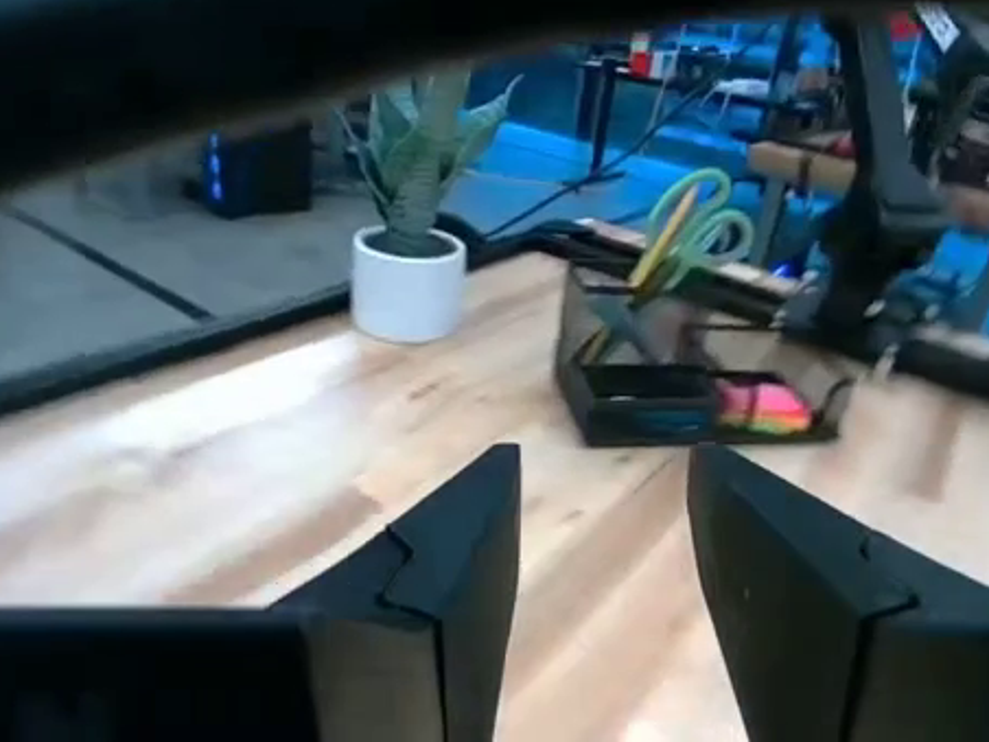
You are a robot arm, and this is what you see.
Quick sanity check: is the organizer at (x=650, y=401) closer than 210 millimetres to the end effector tips?
No
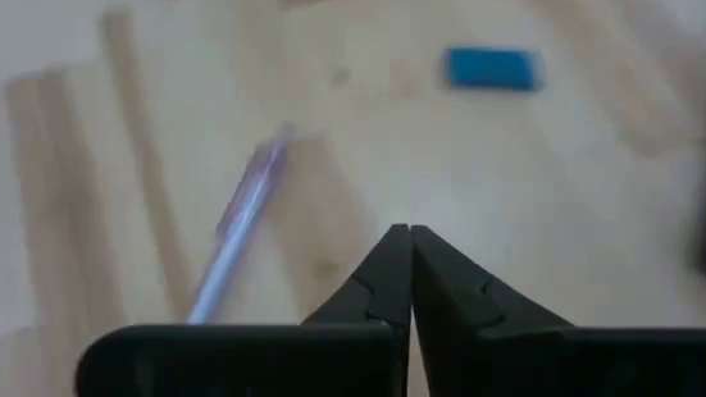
Quick sanity check: is the purple pen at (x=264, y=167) closer than 200 millimetres to the end effector tips?
Yes
